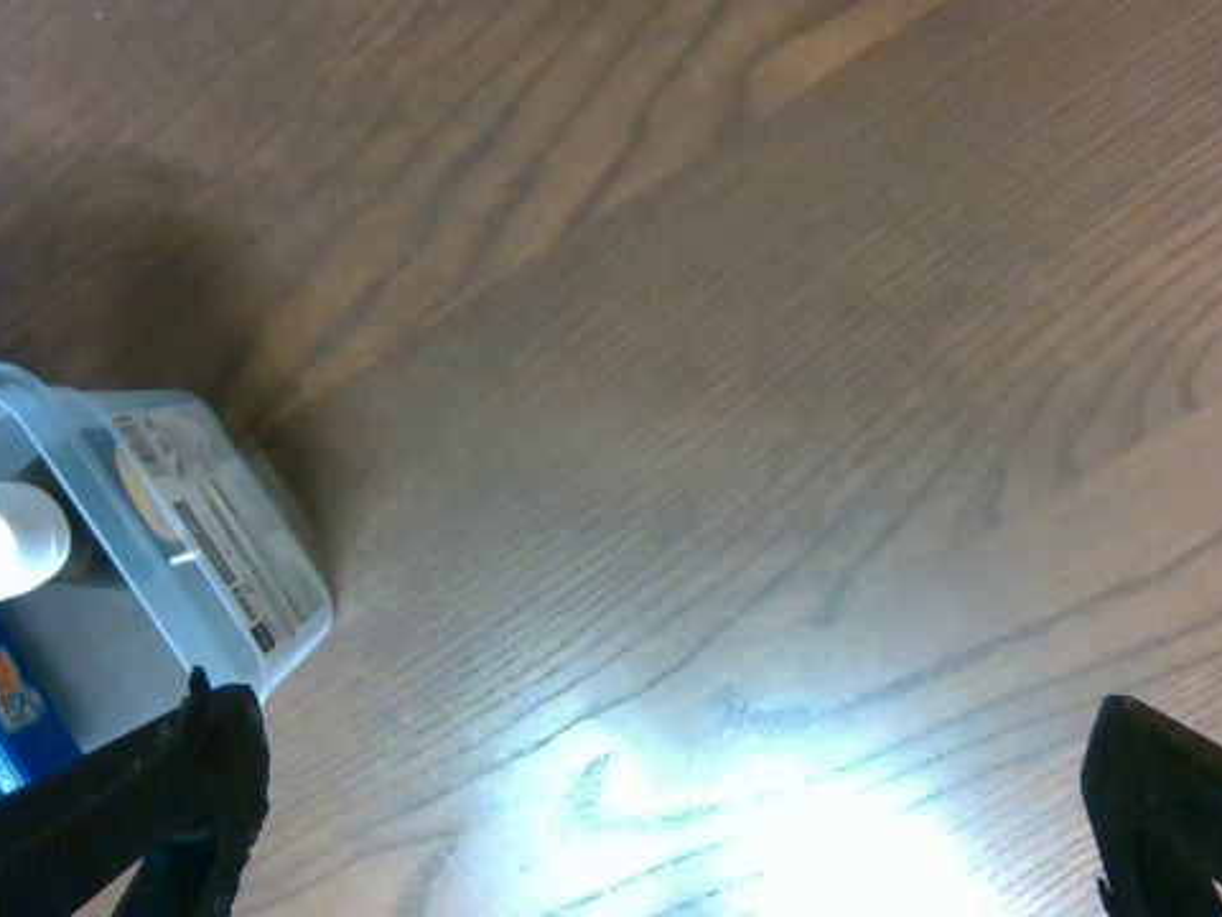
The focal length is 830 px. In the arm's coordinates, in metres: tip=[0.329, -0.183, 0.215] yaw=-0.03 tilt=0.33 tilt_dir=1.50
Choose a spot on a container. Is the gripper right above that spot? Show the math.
Container: pixel (215, 602)
Going straight down, the gripper lands at: (669, 488)
Offset right in the picture ≈ -0.135 m
Offset up in the picture ≈ -0.024 m
Picture right, in the arm's axes = (cos(yaw), sin(yaw)) = (cos(-0.03), sin(-0.03)) = (1.000, -0.030)
Picture up, in the arm's axes = (-sin(yaw), cos(yaw)) = (0.030, 1.000)
Move = offset right * picture right + offset up * picture up = -0.135 * (1.000, -0.030) + (-0.024) * (0.030, 1.000) = (-0.136, -0.020) m
Goal = tip + move = (0.329, -0.183) + (-0.136, -0.020) = (0.193, -0.203) m
Length of the move = sqrt((-0.136)^2 + (-0.020)^2) = 0.137 m
Lined up (within 0.02 m)? 0.137 >= 0.02, so no
